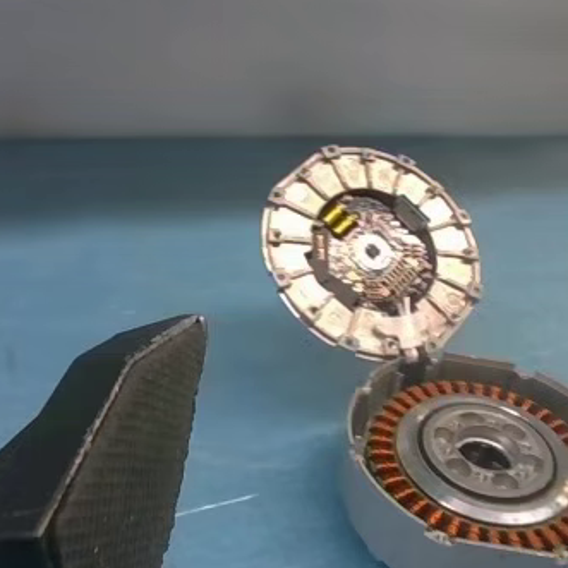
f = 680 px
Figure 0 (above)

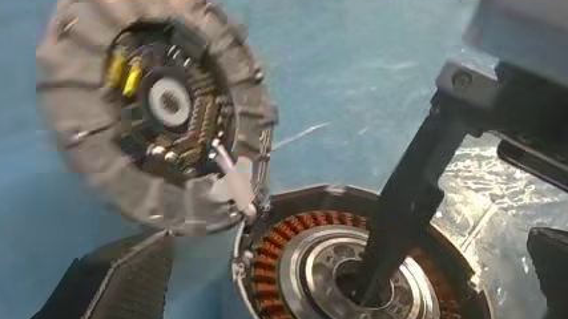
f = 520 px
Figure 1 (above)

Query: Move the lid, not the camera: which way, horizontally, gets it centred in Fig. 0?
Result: left
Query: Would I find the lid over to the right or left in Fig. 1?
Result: left
